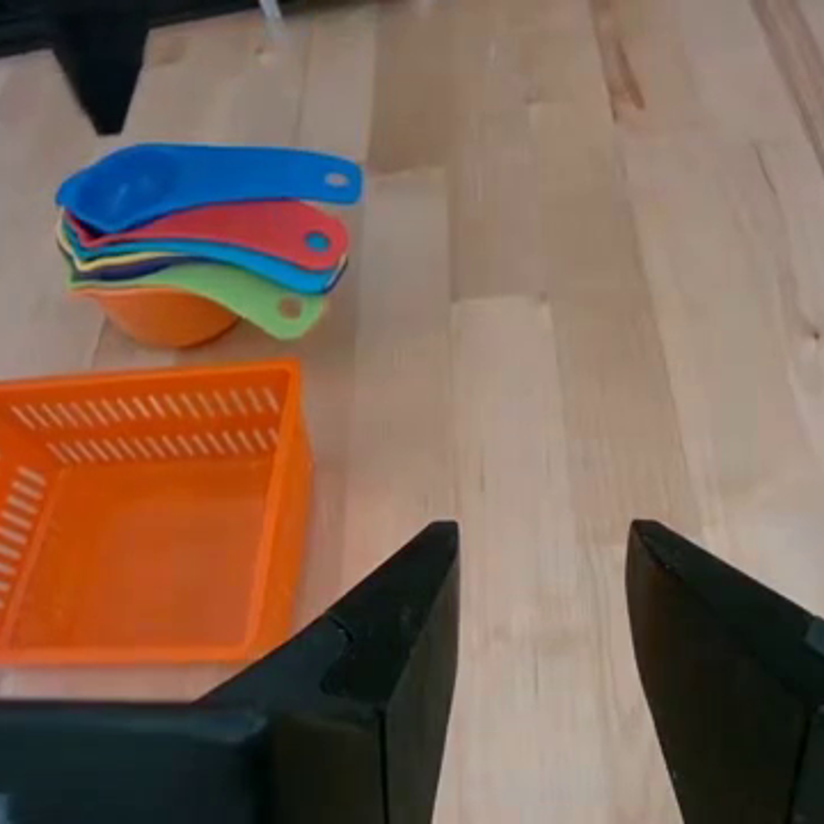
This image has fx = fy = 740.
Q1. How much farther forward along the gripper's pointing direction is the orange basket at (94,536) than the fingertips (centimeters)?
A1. Measured along the approach axis, the fingertips are short of the orange basket at (94,536) by 18.8 centimeters.

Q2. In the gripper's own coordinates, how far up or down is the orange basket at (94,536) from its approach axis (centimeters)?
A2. For the arm to point straight at the orange basket at (94,536), its up/down shift in the end effector's frame is 10.2 centimeters down.

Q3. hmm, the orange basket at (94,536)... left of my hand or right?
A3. Measured against the claw, the orange basket at (94,536) lies left.

